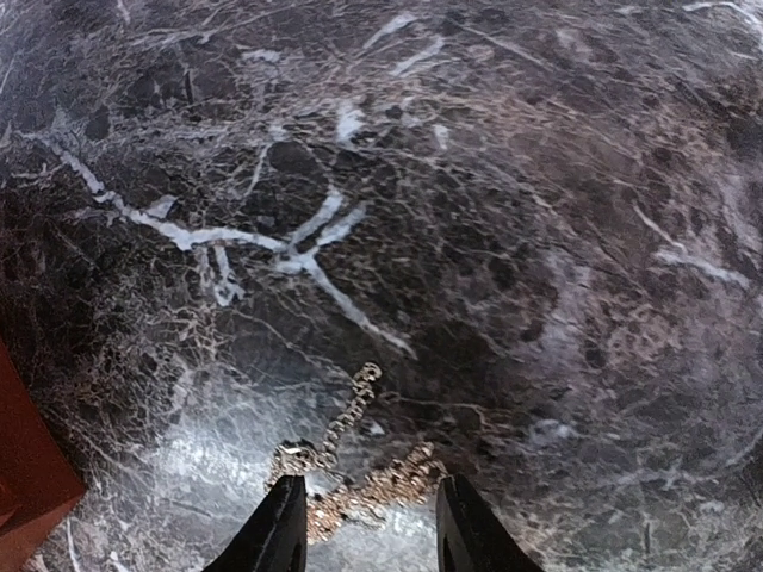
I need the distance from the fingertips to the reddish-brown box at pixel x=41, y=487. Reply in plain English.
The reddish-brown box at pixel x=41, y=487 lies roughly 14.1 cm from the fingertips.
